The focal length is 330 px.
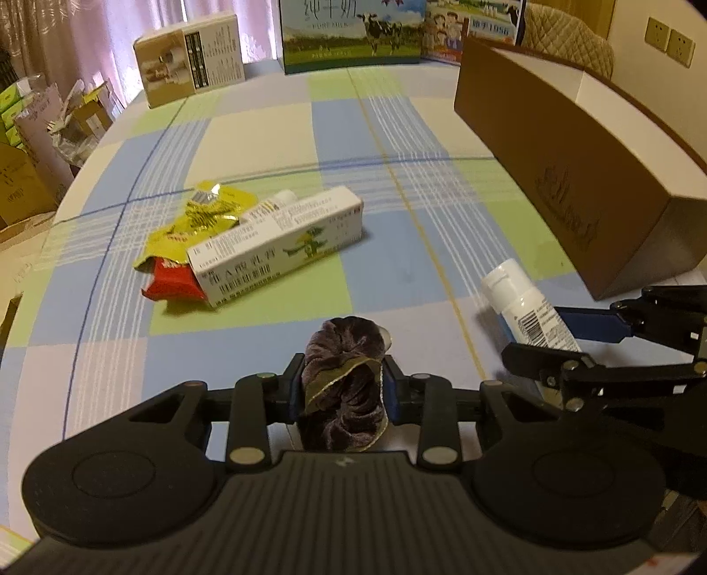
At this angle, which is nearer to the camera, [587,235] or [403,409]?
[403,409]

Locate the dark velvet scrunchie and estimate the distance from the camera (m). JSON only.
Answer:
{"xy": [343, 376], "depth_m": 0.129}

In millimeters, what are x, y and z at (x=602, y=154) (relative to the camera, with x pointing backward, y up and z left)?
(-176, 95, -192)

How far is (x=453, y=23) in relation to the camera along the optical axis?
47.9 centimetres

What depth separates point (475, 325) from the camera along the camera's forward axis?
20.7cm

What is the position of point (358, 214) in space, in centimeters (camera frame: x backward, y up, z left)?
(-23.2, 4.7, -1.0)

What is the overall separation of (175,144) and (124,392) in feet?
1.047

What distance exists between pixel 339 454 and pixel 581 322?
0.177 meters

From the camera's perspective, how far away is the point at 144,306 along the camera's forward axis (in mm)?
216

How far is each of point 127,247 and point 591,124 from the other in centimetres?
40.4

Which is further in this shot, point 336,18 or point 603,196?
point 336,18

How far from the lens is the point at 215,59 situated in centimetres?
42.6

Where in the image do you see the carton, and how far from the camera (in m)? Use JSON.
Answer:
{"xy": [283, 248], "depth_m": 0.214}

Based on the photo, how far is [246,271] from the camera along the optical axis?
0.208 metres

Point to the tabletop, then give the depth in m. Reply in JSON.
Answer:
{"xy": [265, 133], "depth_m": 0.361}

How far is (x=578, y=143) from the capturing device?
0.200 metres

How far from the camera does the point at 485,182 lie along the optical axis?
0.305 m

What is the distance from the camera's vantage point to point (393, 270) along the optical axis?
0.236 meters

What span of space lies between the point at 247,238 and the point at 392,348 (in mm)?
114
